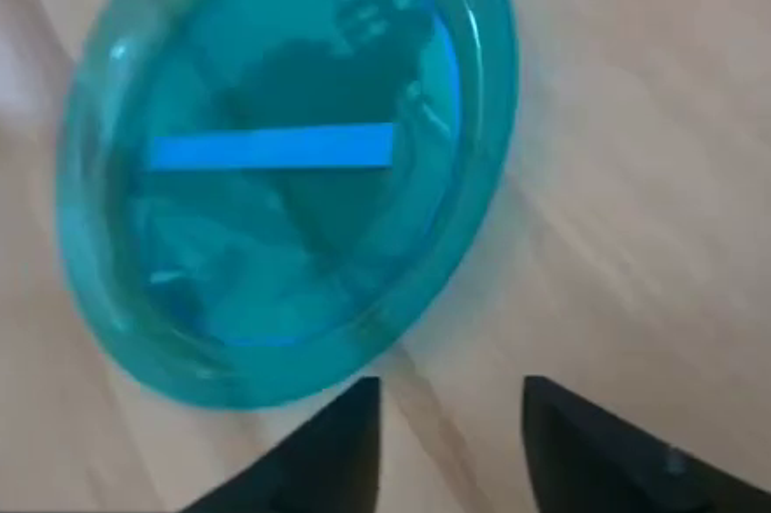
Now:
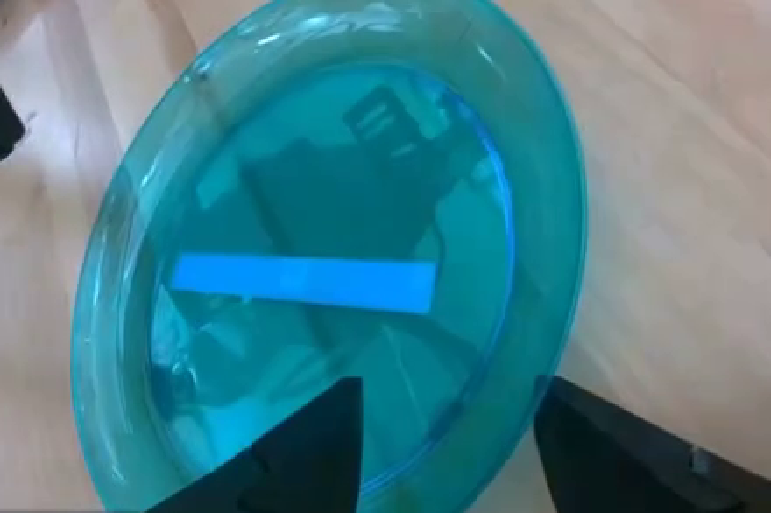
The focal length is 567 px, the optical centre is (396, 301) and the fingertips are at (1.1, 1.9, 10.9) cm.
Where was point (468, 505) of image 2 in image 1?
[424, 309]
